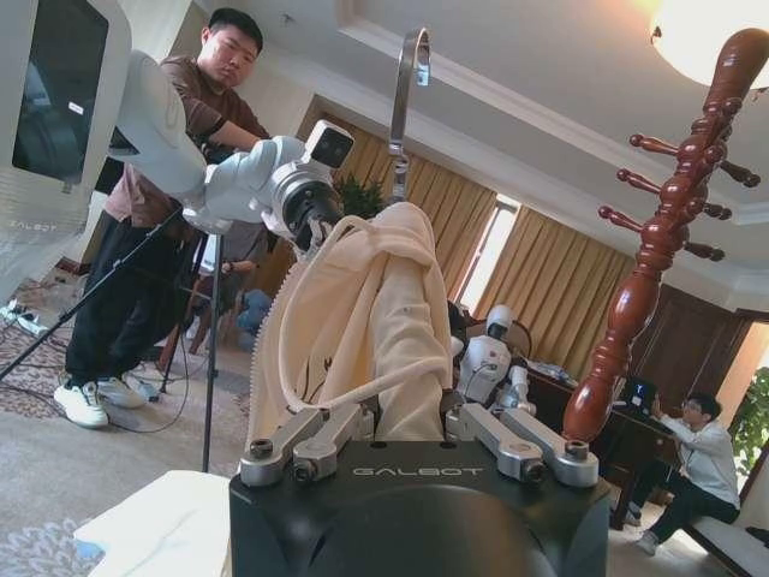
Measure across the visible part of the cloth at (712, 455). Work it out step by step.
True size ≈ 35.9 cm
Opposite edges: (684, 469), (732, 446)
Apparent size = √((732 − 684)² + (469 − 446)²) = 53 px
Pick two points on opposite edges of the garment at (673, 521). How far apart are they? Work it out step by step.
True size ≈ 45.5 cm
Opposite edges: (661, 541), (695, 486)
Apparent size = √((695 − 661)² + (541 − 486)²) = 65 px
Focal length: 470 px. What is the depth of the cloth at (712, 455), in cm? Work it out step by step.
Depth = focal length × true size / apparent size = 470 × 35.9 / 53 = 318.4 cm
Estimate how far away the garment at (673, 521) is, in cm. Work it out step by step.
Depth = focal length × true size / apparent size = 470 × 45.5 / 65 = 329.0 cm
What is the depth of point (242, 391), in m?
2.880
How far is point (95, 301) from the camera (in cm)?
163.9
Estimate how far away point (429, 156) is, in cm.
510.1
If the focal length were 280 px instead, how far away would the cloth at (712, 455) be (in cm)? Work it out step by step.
Depth = focal length × true size / apparent size = 280 × 35.9 / 53 = 189.7 cm
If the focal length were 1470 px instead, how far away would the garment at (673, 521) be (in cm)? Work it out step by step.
Depth = focal length × true size / apparent size = 1470 × 45.5 / 65 = 1029.0 cm
